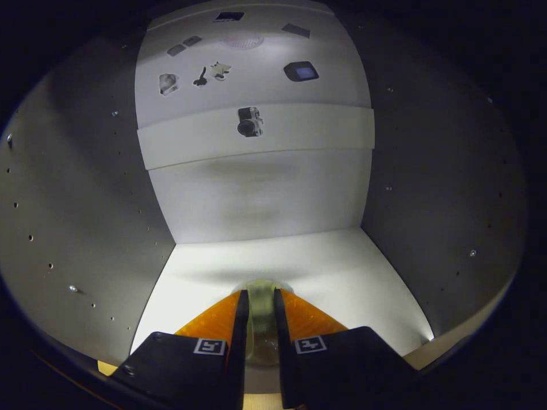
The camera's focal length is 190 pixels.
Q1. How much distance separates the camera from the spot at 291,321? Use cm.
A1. Somewhere near 8.8 cm.

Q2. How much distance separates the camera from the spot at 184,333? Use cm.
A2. Somewhere near 6.8 cm.

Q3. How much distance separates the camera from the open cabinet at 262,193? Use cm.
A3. Somewhere near 26.9 cm.

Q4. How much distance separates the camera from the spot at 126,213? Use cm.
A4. Somewhere near 17.5 cm.

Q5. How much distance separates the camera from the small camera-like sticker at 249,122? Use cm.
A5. Somewhere near 21.7 cm.

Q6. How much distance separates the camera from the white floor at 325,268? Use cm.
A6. Somewhere near 23.8 cm.

